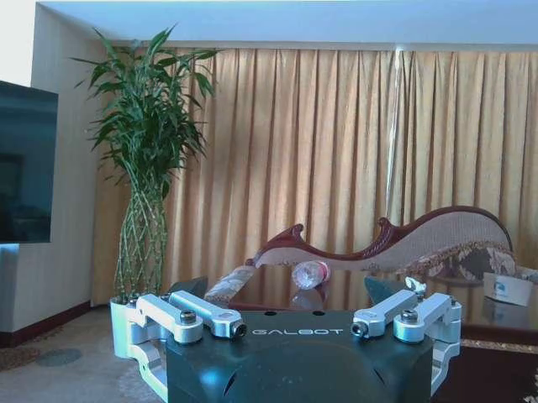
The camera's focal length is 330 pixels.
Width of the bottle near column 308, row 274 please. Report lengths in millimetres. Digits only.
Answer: 60
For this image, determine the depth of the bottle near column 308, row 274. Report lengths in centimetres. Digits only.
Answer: 74.9
